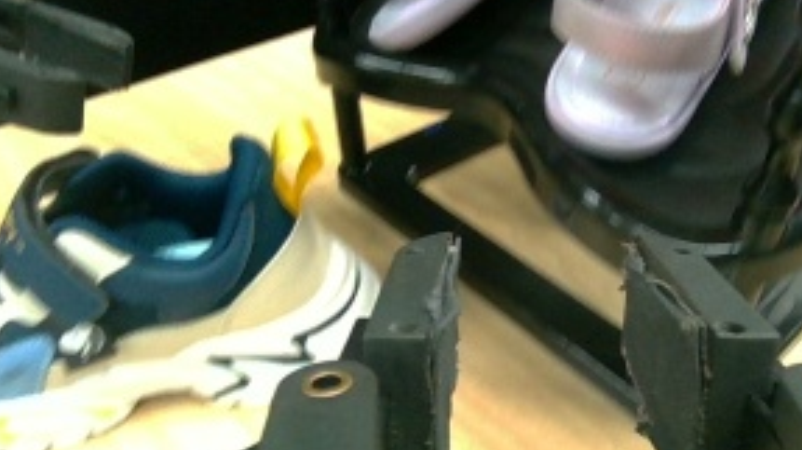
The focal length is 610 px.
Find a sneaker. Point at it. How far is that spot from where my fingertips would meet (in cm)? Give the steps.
Where the fingertips would meet: pixel (538, 283), depth ≈ 11.2 cm
Sneaker: pixel (157, 283), depth ≈ 21.9 cm
Ahead = object depth - fingertip depth = 21.9 - 11.2 = 10.7 cm
Right of the fingertips ≈ -12.9 cm
Down from the fingertips ≈ 0.6 cm
Distance = sqrt(ahead^2 + right^2 + down^2) = sqrt(10.7^2 + (-12.9)^2 + 0.6^2) = 16.8 cm
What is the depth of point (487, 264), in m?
0.320
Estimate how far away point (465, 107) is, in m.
0.264
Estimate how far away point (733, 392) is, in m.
0.074
